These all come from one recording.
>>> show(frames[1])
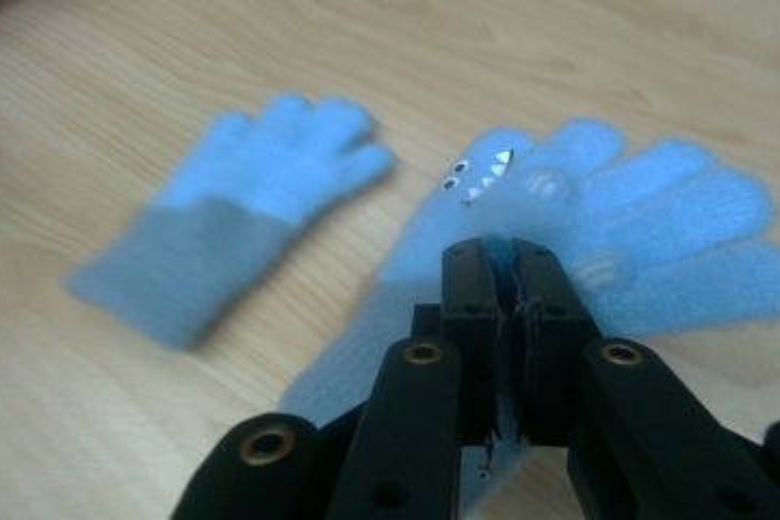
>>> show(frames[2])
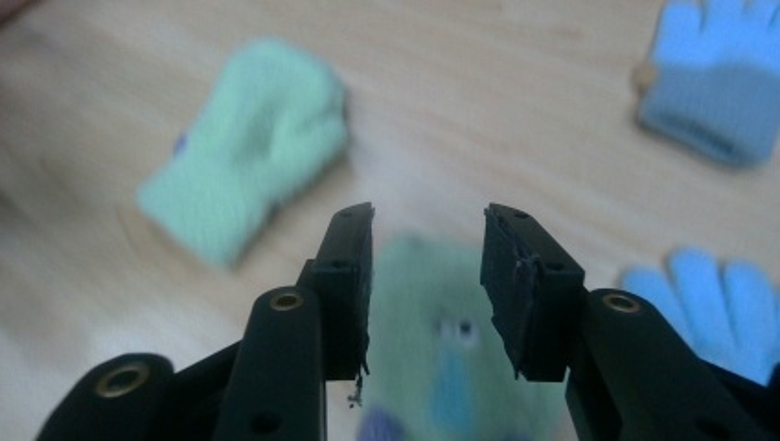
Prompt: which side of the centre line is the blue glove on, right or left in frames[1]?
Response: left

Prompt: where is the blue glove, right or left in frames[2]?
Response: right

